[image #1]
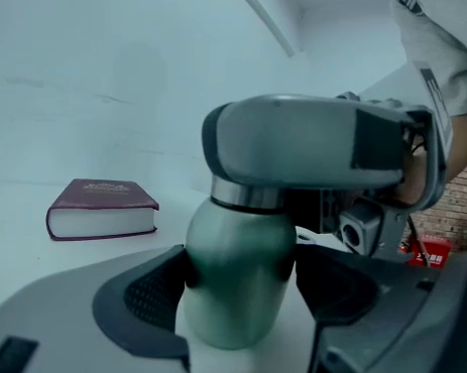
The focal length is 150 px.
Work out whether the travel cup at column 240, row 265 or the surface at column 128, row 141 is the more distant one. The surface at column 128, row 141
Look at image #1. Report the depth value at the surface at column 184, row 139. 60.3 cm
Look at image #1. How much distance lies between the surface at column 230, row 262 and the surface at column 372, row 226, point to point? 9.2 cm
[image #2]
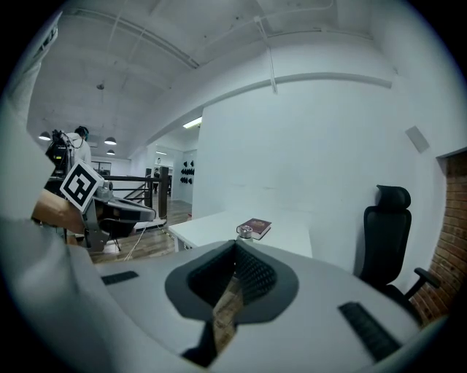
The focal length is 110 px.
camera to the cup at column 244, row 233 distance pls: 41.6 cm
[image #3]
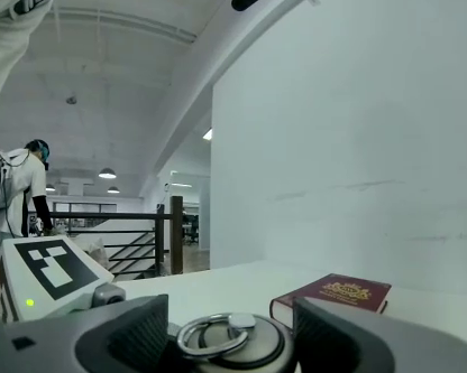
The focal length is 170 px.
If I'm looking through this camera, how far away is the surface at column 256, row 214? 82.8 cm
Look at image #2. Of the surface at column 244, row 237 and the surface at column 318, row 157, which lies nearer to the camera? The surface at column 244, row 237
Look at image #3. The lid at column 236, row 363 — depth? 4.3 cm
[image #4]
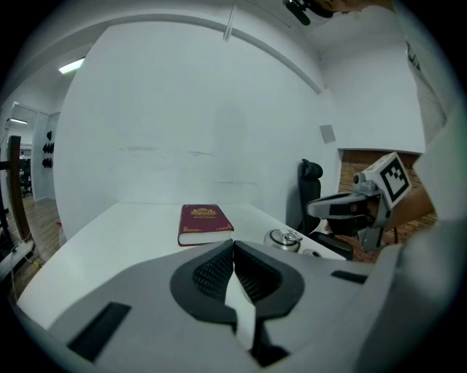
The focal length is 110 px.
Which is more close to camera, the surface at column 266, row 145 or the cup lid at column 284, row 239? The cup lid at column 284, row 239
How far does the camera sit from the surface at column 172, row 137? 49.4 cm
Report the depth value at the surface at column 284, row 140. 79.4 cm
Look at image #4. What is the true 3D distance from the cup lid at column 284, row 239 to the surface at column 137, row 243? 35.7 cm
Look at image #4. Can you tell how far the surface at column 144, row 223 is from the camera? 32.9 cm
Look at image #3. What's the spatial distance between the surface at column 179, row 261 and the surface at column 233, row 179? 177.0 cm
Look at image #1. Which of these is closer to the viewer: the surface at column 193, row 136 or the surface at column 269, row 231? The surface at column 269, row 231
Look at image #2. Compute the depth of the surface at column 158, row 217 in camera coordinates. 225.7 cm
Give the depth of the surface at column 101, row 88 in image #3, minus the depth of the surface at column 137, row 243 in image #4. 250.7 cm
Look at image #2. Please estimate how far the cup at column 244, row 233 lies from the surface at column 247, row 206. 60.4 cm
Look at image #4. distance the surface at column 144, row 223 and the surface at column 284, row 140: 100.6 cm
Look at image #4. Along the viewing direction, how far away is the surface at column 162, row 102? 43.0 cm
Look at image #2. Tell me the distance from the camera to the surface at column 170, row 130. 227.8 cm
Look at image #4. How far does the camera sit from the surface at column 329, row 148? 105.6 cm
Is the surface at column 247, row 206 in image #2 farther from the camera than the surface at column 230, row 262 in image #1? Yes
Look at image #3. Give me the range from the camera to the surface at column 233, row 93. 117.1 cm
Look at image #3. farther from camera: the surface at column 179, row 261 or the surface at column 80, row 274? The surface at column 179, row 261
